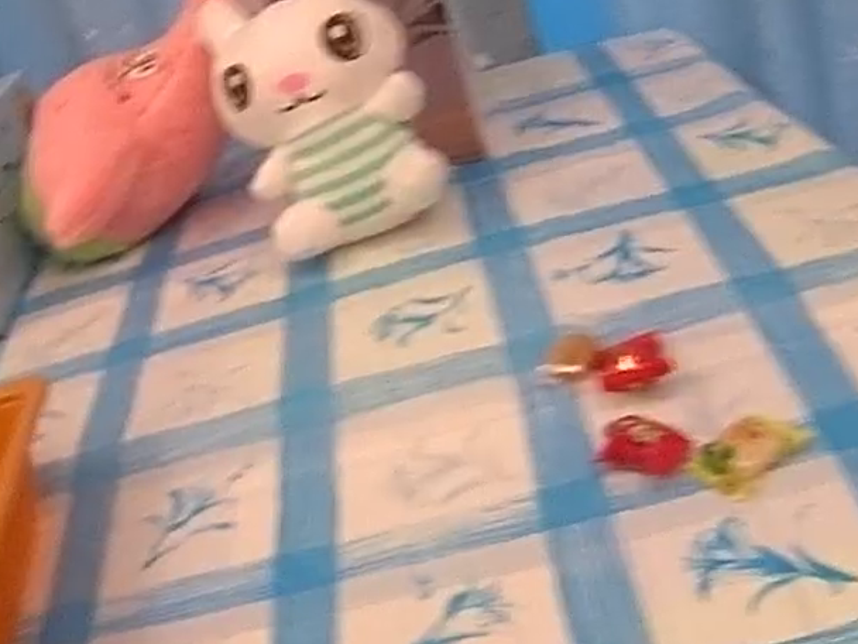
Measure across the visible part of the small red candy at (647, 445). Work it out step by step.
Actual span: about 3.6 cm
Opposite edges: (605, 436), (689, 455)
Span in pixels = sqrt((689 - 605)^2 + (455 - 436)^2) = 86 px
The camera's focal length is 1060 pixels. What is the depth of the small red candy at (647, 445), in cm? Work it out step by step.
Distance = focal length * actual span / span in pixels = 1060 * 3.6 / 86 = 44.4 cm
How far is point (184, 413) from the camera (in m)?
0.558
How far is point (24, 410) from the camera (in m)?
0.484
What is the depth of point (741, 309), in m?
0.502
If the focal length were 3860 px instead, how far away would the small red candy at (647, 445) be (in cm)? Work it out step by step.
Distance = focal length * actual span / span in pixels = 3860 * 3.6 / 86 = 161.6 cm
